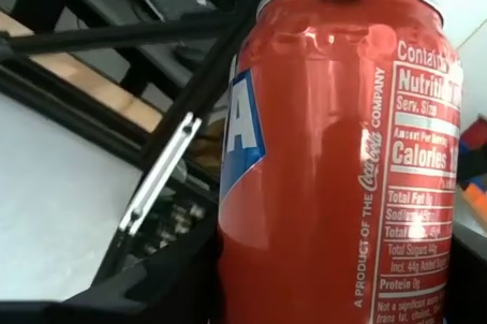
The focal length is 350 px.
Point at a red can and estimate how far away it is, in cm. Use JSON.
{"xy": [338, 182], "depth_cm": 7.4}
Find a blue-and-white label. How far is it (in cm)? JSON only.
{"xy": [242, 141], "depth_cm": 8.5}
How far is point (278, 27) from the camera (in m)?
0.08
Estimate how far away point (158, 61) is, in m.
0.60
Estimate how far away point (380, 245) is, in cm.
7.5
